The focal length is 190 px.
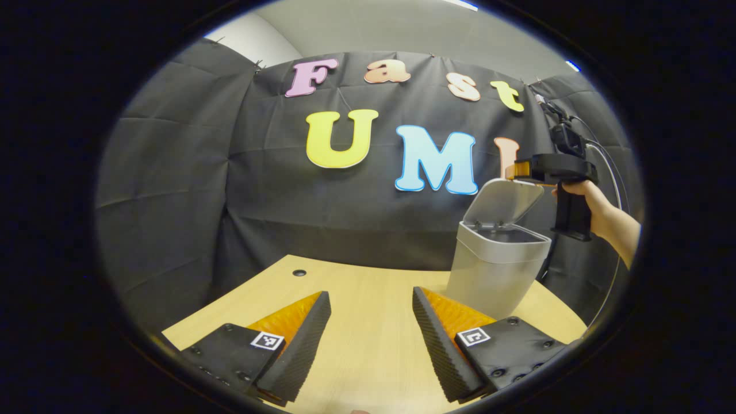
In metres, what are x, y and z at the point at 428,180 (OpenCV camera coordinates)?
(0.245, -0.154, 0.711)

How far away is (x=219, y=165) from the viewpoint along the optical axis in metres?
0.743

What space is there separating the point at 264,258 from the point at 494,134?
4.567 feet

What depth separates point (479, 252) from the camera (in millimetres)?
344

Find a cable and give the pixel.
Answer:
(609, 167)

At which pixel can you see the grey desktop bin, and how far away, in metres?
[494,276], 0.313 metres

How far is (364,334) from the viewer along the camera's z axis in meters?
0.386

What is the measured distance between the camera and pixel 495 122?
2.014ft

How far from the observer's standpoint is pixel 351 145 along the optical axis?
0.735 m

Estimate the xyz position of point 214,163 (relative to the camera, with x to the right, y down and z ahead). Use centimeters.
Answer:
(-83.3, -30.8, 70.0)

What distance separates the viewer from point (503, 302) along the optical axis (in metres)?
0.308

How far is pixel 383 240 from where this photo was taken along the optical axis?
0.777 metres

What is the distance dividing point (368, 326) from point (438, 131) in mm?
843

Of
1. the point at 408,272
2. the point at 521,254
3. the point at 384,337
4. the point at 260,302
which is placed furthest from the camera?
the point at 408,272

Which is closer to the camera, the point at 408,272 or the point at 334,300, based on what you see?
the point at 334,300

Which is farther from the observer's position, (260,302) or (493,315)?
(260,302)

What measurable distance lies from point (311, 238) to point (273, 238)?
236 millimetres

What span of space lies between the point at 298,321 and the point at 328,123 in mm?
846

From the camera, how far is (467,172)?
67.8 centimetres

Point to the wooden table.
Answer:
(368, 357)
